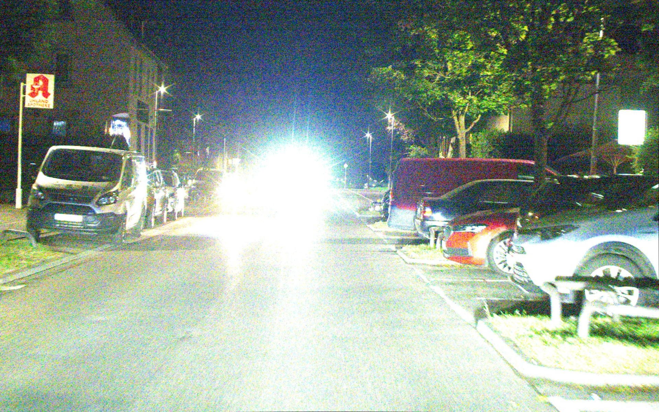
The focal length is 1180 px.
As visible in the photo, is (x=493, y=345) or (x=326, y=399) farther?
(x=493, y=345)

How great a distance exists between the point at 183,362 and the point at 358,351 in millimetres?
1500

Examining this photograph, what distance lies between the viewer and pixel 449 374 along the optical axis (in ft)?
28.8

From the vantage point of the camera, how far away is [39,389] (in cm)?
811

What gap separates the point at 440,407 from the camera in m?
7.65

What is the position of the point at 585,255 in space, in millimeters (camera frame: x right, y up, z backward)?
(2551, -533, -11646)

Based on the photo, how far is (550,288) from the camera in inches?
463

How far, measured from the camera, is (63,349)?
10040 millimetres

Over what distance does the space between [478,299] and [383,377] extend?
545 cm

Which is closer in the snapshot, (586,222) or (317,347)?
(317,347)

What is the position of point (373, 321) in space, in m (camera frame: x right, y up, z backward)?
(0.47, -1.21, -11.95)

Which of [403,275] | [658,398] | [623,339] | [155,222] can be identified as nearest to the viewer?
[658,398]

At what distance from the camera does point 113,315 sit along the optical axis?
12.2m

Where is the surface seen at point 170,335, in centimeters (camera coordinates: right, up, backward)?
(-145, -123, -1090)

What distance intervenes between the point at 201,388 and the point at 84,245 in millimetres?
14424

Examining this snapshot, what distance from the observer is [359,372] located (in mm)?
8936

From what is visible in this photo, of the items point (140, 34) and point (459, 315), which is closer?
point (459, 315)

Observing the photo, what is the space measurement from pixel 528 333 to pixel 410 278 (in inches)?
270

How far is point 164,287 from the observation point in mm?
15228

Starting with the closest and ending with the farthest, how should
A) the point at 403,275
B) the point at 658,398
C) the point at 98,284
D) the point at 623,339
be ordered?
the point at 658,398 < the point at 623,339 < the point at 98,284 < the point at 403,275

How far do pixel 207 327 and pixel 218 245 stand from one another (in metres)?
12.3

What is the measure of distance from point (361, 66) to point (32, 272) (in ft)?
95.2

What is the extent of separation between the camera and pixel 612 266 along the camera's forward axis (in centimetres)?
1163
